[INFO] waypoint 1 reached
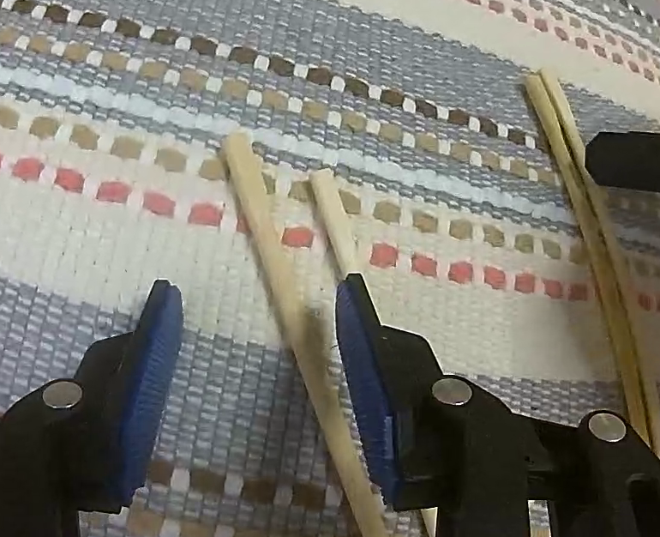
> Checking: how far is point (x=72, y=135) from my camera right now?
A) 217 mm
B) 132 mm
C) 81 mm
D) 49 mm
B
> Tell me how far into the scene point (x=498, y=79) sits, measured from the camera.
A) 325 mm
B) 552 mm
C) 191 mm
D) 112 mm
C
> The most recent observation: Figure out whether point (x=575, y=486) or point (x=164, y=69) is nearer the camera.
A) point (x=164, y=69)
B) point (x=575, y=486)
B
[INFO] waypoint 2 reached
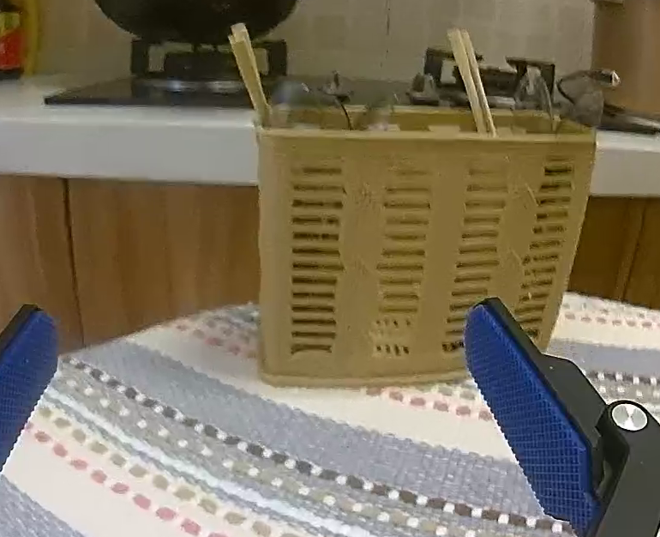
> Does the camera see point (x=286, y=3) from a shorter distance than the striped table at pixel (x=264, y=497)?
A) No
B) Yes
A
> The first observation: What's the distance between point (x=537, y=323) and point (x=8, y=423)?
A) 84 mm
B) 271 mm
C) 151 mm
C
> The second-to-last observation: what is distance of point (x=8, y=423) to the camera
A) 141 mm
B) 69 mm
B
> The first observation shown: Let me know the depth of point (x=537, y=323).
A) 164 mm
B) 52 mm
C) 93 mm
A
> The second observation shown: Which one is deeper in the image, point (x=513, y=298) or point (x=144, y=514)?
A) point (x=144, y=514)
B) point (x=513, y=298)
B
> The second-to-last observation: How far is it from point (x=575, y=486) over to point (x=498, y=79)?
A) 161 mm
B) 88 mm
A
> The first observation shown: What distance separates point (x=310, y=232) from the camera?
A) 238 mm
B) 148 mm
B
